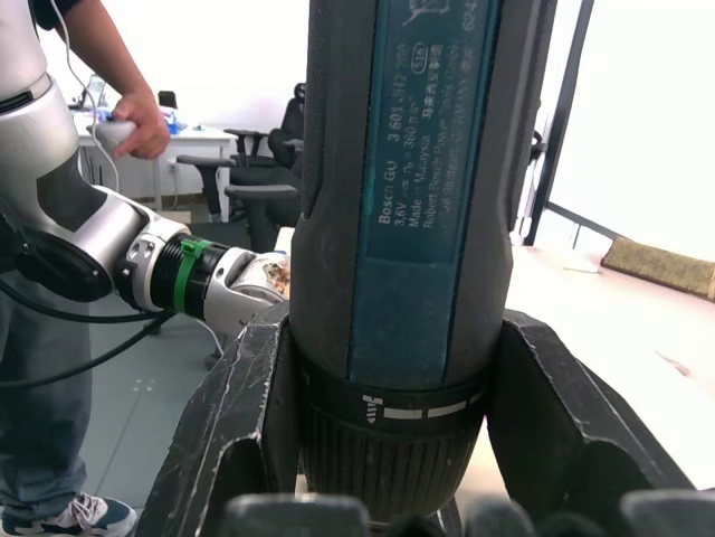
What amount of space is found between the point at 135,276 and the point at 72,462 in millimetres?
768

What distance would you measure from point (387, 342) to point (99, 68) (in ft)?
2.80

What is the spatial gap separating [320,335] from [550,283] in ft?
1.90

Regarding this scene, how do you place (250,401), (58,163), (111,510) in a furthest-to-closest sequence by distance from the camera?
(111,510) → (58,163) → (250,401)

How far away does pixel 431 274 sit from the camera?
0.06 meters

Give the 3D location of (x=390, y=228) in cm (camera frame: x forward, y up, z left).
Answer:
(6.3, 0.5, -0.4)

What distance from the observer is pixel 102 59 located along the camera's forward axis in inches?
27.83

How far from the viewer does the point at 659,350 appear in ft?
1.44

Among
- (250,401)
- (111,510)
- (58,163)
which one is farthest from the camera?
(111,510)

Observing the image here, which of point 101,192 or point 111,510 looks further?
point 111,510

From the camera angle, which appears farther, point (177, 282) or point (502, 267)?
point (177, 282)

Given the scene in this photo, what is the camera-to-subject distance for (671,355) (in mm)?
430

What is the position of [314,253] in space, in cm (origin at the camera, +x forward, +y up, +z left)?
(6.7, 0.2, 0.8)

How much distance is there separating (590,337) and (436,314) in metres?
0.45

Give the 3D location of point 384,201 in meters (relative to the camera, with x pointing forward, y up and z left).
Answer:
(0.062, 0.009, -0.003)

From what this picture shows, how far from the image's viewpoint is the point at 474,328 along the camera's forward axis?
0.227 feet

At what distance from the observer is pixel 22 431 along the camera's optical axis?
2.440ft

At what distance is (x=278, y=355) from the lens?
7.0 centimetres

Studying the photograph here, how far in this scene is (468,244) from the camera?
6.4cm

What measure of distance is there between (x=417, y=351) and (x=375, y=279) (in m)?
0.01

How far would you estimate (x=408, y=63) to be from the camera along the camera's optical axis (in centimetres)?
5.8

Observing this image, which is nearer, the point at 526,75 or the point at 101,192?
the point at 526,75
